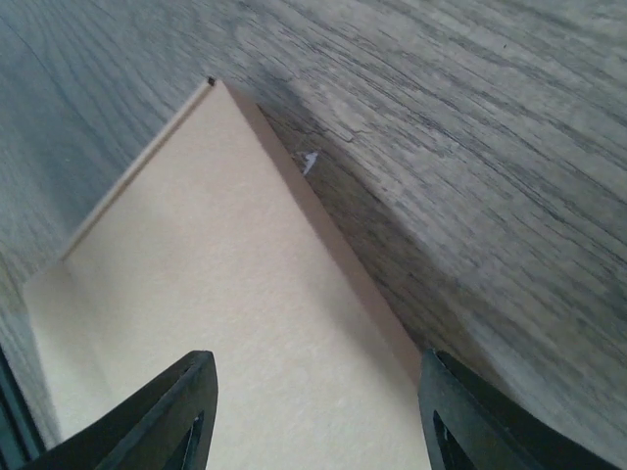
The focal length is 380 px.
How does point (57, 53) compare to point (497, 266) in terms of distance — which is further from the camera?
point (57, 53)

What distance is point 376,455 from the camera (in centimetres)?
11.8

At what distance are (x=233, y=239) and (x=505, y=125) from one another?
0.350 feet

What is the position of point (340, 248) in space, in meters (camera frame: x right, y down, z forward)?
(0.011, 0.005, 0.145)

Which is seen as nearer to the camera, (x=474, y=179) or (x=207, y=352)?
(x=207, y=352)

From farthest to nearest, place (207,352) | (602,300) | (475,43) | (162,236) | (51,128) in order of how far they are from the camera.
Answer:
(51,128) → (162,236) → (475,43) → (602,300) → (207,352)

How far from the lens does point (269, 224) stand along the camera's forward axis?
14.0 cm

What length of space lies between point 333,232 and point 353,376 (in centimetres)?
5.5

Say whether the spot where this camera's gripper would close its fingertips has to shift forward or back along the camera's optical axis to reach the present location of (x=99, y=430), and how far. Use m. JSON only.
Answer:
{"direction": "back", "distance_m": 0.037}

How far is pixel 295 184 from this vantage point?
0.149 meters

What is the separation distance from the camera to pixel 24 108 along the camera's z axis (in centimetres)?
29.1

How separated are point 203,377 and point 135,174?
122 millimetres

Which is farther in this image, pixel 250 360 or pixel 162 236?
pixel 162 236

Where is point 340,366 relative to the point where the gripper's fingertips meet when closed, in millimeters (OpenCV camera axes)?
(8, 9, 30)

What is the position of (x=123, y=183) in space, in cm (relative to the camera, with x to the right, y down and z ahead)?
(-9.0, -2.5, 18.2)

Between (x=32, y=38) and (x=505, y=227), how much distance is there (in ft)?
1.163

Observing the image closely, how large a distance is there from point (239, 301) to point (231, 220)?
3.1 cm

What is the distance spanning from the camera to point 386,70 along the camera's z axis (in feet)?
0.508

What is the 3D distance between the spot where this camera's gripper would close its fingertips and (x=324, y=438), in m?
0.044

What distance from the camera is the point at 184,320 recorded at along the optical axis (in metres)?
0.156

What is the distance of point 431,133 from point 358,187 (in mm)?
35

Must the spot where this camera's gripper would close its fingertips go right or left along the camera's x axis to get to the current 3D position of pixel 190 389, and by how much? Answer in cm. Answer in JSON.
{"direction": "left", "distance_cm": 2.7}

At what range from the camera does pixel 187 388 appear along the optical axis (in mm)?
80

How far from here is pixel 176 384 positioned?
0.245ft

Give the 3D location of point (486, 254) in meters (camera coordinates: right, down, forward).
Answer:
(0.061, 0.007, 0.134)

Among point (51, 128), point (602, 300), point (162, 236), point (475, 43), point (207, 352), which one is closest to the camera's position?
point (207, 352)

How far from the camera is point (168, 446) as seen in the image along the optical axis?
0.073m
